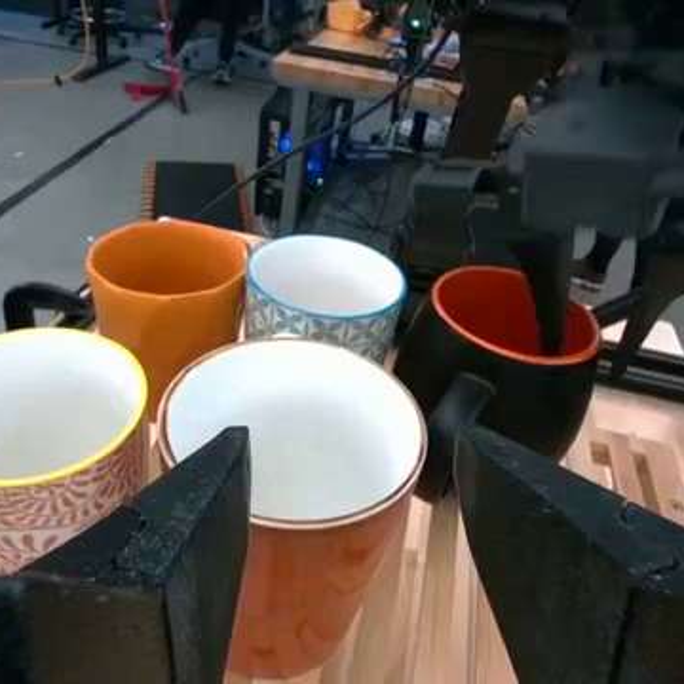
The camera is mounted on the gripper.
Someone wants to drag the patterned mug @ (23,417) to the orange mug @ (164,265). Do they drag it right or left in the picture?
Right.
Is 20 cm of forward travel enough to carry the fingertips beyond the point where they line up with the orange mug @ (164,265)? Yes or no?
No.
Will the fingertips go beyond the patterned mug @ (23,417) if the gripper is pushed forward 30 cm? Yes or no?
Yes.
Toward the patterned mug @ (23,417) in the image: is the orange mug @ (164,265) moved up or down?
Down.
